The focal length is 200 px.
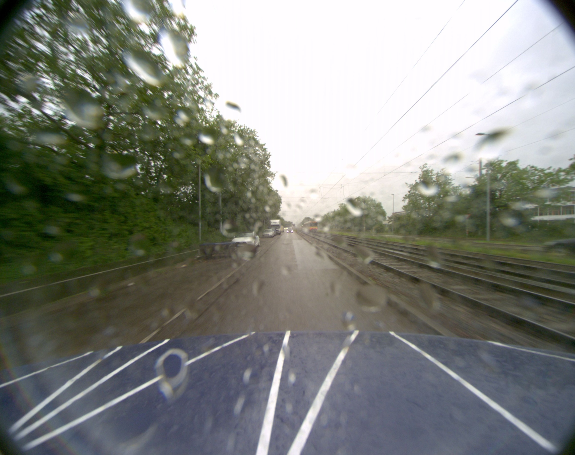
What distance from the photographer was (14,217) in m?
6.46

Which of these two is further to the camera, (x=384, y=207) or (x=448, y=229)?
(x=384, y=207)

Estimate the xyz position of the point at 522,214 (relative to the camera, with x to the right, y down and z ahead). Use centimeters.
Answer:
(3104, -203, 2676)

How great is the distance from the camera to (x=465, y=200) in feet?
106

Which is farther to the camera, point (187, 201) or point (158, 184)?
point (187, 201)

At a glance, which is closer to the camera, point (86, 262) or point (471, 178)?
point (86, 262)

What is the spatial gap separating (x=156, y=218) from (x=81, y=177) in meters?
4.35

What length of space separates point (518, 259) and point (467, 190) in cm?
3355

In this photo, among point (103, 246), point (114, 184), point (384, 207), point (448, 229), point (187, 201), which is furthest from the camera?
point (384, 207)

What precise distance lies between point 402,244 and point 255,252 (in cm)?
1212

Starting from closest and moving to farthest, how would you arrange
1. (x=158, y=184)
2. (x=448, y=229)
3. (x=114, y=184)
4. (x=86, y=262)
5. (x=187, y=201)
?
1. (x=86, y=262)
2. (x=114, y=184)
3. (x=158, y=184)
4. (x=187, y=201)
5. (x=448, y=229)

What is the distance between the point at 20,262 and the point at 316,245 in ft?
52.4

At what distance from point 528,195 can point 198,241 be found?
134 feet

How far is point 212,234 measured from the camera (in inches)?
893

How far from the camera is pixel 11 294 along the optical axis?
17.1 feet

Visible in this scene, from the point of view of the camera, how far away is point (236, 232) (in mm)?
31473

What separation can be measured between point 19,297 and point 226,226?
2629 centimetres

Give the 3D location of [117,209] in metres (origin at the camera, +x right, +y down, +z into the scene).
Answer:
(-9.00, -1.05, 10.59)

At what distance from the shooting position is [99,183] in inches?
357

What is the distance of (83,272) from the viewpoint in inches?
313

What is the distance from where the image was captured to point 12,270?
6.26 metres

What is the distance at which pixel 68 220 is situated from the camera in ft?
25.4

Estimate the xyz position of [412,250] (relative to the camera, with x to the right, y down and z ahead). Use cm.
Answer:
(821, 138, 1340)
